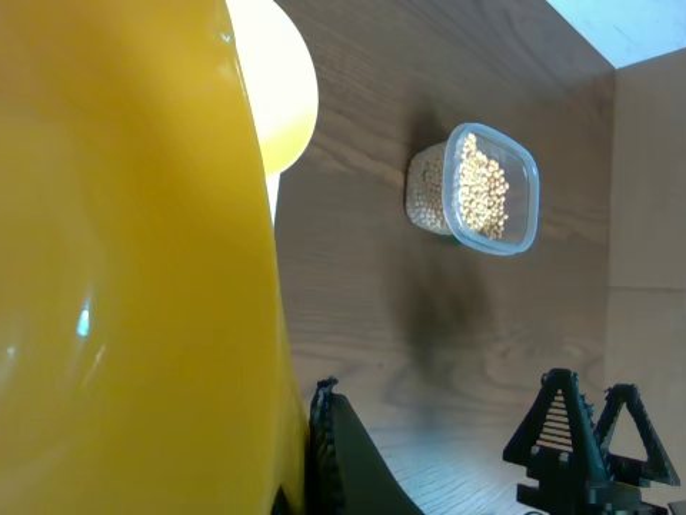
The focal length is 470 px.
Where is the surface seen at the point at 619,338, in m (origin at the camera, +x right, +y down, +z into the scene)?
(0.476, 0.140, 0.835)

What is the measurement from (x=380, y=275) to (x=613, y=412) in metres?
0.228

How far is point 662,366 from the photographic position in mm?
785

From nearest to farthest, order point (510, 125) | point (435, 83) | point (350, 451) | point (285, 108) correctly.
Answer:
point (350, 451) → point (285, 108) → point (435, 83) → point (510, 125)

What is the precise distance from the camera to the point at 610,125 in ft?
2.896

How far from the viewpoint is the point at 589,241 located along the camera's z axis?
2.667ft

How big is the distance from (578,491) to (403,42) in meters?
0.425

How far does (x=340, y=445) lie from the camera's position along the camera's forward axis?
0.071 m

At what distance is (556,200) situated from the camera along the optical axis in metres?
0.733

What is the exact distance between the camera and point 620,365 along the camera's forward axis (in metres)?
0.827

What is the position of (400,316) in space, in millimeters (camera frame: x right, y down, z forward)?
(59, 61, 485)

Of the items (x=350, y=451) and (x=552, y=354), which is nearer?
(x=350, y=451)

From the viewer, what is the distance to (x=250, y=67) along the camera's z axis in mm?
314

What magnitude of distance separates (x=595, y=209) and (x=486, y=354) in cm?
40.4

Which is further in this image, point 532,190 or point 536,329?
point 536,329

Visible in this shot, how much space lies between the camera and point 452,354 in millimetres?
547

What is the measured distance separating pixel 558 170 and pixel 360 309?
46.3 centimetres
